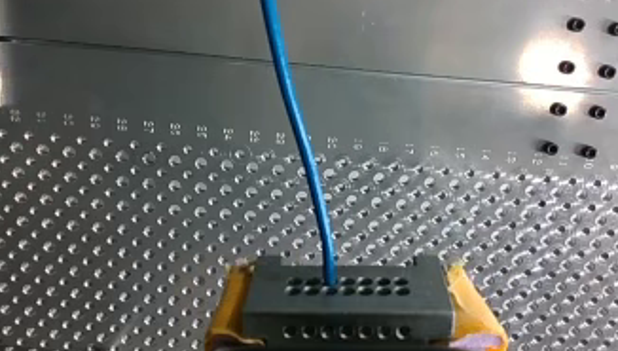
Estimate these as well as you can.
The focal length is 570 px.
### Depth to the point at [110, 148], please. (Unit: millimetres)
around 449 mm

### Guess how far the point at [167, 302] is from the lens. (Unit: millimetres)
around 481 mm

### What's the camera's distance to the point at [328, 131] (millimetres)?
around 438 mm

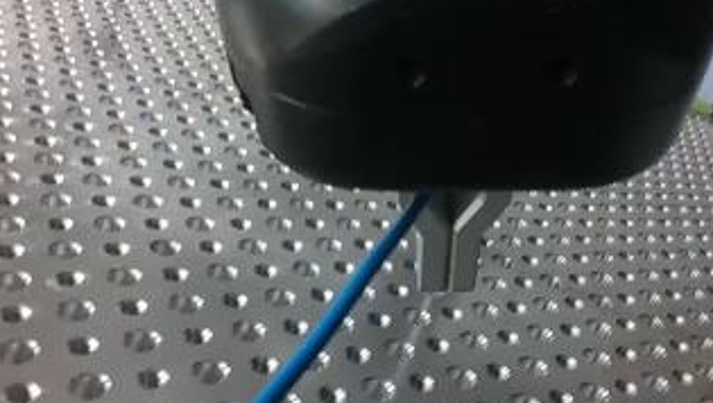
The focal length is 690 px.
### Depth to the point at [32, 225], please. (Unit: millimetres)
around 213 mm

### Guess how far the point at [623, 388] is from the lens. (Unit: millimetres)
around 217 mm

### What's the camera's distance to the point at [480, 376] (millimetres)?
around 201 mm

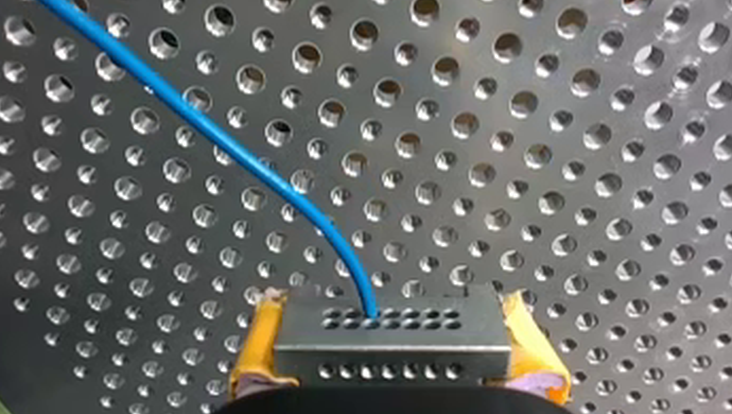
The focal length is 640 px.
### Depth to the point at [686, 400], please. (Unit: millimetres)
around 280 mm

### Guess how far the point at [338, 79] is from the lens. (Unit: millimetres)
around 210 mm

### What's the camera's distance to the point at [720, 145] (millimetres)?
around 223 mm

